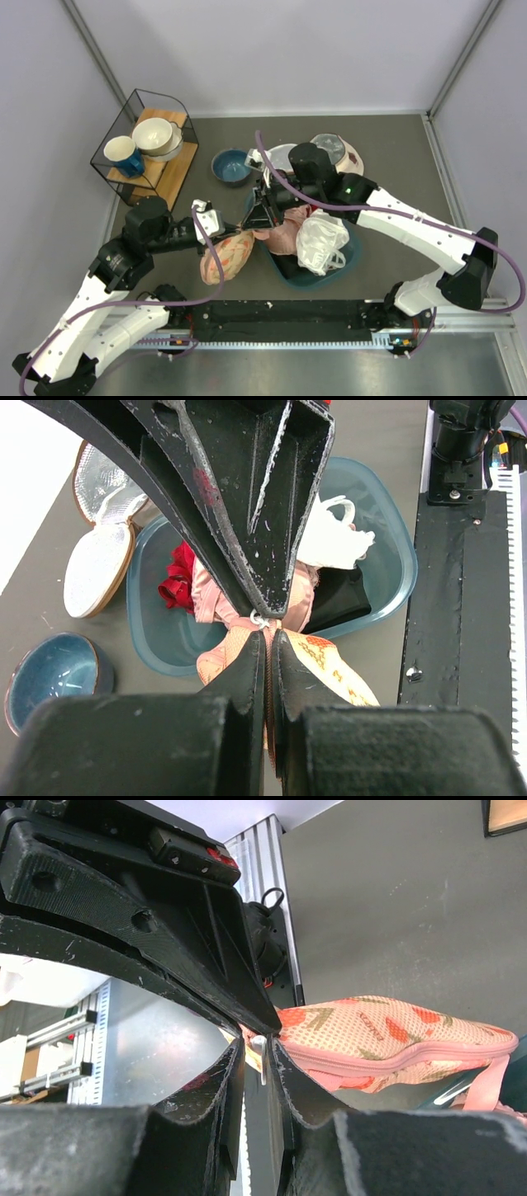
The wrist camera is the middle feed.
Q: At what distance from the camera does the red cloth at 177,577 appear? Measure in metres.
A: 0.475m
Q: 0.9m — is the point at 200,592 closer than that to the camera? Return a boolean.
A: true
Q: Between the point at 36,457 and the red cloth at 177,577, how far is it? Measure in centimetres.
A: 47.1cm
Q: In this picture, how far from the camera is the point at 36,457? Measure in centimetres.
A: 65.8cm
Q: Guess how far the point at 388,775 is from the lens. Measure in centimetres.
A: 2.9cm
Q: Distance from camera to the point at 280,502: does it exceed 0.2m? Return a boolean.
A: false
